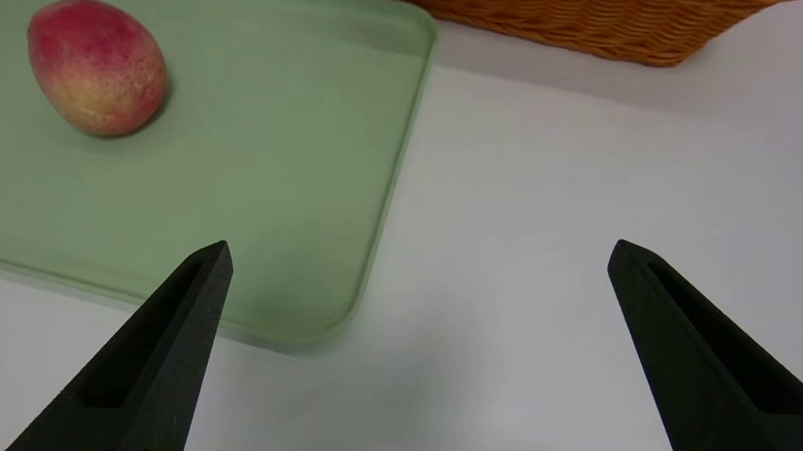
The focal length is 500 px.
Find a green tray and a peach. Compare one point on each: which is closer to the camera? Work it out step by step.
Green tray: pixel (258, 169), depth ≈ 31.5 cm
Peach: pixel (95, 54), depth ≈ 27.5 cm
Depths: 27.5 < 31.5
Answer: peach
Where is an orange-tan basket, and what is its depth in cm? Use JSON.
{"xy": [645, 31], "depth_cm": 32.1}
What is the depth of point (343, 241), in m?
0.294
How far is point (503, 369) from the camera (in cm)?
26.6
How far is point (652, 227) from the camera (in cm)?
30.0
